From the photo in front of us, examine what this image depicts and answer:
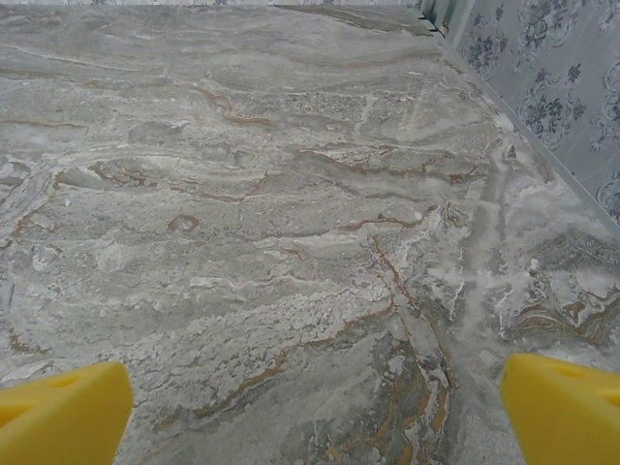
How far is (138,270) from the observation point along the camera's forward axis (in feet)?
0.56

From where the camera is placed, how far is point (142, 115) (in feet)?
0.79

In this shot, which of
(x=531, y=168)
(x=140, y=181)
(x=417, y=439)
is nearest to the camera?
(x=417, y=439)

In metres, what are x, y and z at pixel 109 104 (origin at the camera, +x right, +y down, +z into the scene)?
(-0.132, -0.084, 0.245)

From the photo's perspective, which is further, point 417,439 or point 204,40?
point 204,40

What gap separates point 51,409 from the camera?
0.07 m

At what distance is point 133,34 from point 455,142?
267mm

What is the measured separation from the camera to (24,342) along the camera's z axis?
147 millimetres

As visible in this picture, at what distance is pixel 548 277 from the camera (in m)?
0.19

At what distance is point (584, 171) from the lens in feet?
0.93

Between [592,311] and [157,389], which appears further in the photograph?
[592,311]

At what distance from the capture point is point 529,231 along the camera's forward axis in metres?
0.21

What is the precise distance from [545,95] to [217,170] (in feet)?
0.93

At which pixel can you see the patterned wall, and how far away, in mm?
(552, 87), 309 mm

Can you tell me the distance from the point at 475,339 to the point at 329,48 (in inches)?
10.28

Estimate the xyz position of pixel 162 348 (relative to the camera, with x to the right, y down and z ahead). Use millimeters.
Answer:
(-60, 46, 151)

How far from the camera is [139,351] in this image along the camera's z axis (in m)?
0.15

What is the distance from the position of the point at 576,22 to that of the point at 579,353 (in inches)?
10.23
